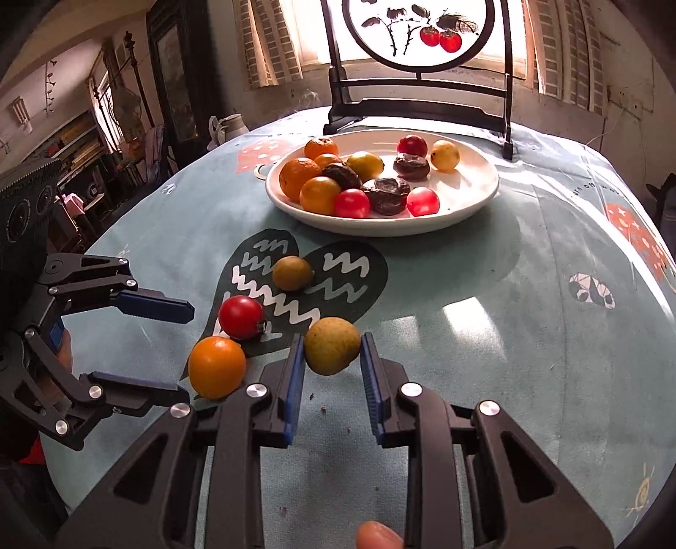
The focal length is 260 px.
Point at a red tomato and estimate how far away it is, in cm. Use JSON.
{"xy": [240, 313], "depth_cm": 15.6}
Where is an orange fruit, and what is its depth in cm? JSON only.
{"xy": [216, 362], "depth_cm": 12.8}
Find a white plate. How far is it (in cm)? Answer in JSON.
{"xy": [465, 189], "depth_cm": 24.3}
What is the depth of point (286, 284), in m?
0.184
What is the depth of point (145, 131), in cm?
155.0
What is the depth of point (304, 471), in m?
0.104
